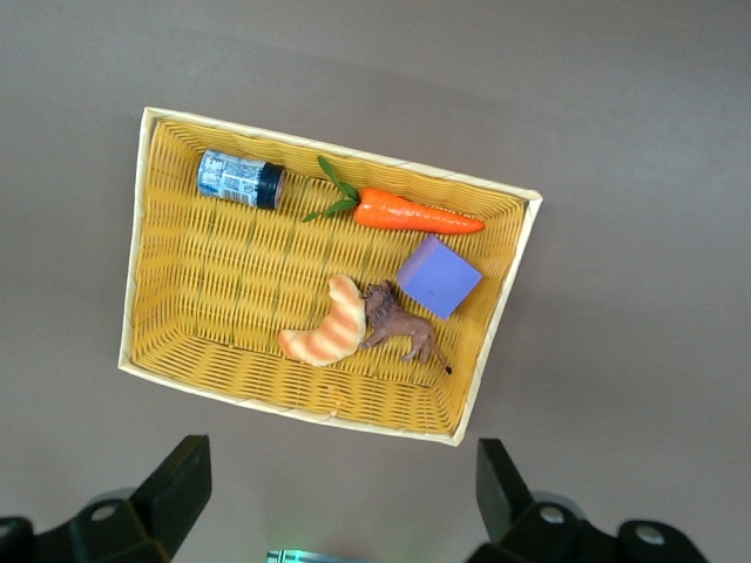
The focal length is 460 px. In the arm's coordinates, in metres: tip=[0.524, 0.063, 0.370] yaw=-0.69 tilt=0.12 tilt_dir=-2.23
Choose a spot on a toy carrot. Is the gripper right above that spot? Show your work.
Toy carrot: pixel (379, 210)
Where the gripper would land: (364, 259)
Gap right in the image ≈ 0.017 m
Gap up in the image ≈ 0.058 m
Image right, in the arm's axes = (cos(yaw), sin(yaw)) = (cos(-0.69), sin(-0.69)) = (0.771, -0.637)
Image up, in the arm's axes = (-sin(yaw), cos(yaw)) = (0.637, 0.771)
Move = gap right · image right + gap up · image up = 0.017 · (0.771, -0.637) + 0.058 · (0.637, 0.771) = (0.050, 0.034) m
New position = tip + move = (0.524, 0.063) + (0.050, 0.034) = (0.574, 0.097) m
Distance to move = √(0.050² + 0.034²) = 0.060 m
Lined up (within 0.02 m)? 0.060 ≥ 0.02, so no
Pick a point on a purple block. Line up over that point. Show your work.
Purple block: pixel (437, 276)
Where the gripper would land: (364, 259)
Gap right in the image ≈ 0.074 m
Gap up in the image ≈ -0.006 m
Image right, in the arm's axes = (cos(yaw), sin(yaw)) = (cos(-0.69), sin(-0.69)) = (0.771, -0.637)
Image up, in the arm's axes = (-sin(yaw), cos(yaw)) = (0.637, 0.771)
Move = gap right · image right + gap up · image up = 0.074 · (0.771, -0.637) + (-0.006) · (0.637, 0.771) = (0.053, -0.052) m
New position = tip + move = (0.524, 0.063) + (0.053, -0.052) = (0.577, 0.011) m
Distance to move = √(0.053² + (-0.052)²) = 0.074 m
Already lined up (within 0.02 m)? 0.074 ≥ 0.02, so no
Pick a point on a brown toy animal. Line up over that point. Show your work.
Brown toy animal: pixel (390, 319)
Where the gripper would land: (364, 259)
Gap right in the image ≈ 0.028 m
Gap up in the image ≈ -0.062 m
Image right, in the arm's axes = (cos(yaw), sin(yaw)) = (cos(-0.69), sin(-0.69)) = (0.771, -0.637)
Image up, in the arm's axes = (-sin(yaw), cos(yaw)) = (0.637, 0.771)
Move = gap right · image right + gap up · image up = 0.028 · (0.771, -0.637) + (-0.062) · (0.637, 0.771) = (-0.018, -0.066) m
New position = tip + move = (0.524, 0.063) + (-0.018, -0.066) = (0.506, -0.003) m
Distance to move = √((-0.018)² + (-0.066)²) = 0.068 m
Already lined up (within 0.02 m)? 0.068 ≥ 0.02, so no
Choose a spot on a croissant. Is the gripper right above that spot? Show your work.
Croissant: pixel (335, 340)
Where the gripper would land: (364, 259)
Gap right in the image ≈ -0.034 m
Gap up in the image ≈ -0.085 m
Image right, in the arm's axes = (cos(yaw), sin(yaw)) = (cos(-0.69), sin(-0.69)) = (0.771, -0.637)
Image up, in the arm's axes = (-sin(yaw), cos(yaw)) = (0.637, 0.771)
Move = gap right · image right + gap up · image up = -0.034 · (0.771, -0.637) + (-0.085) · (0.637, 0.771) = (-0.080, -0.044) m
New position = tip + move = (0.524, 0.063) + (-0.080, -0.044) = (0.444, 0.019) m
Distance to move = √((-0.080)² + (-0.044)²) = 0.091 m
Lined up (within 0.02 m)? 0.091 ≥ 0.02, so no
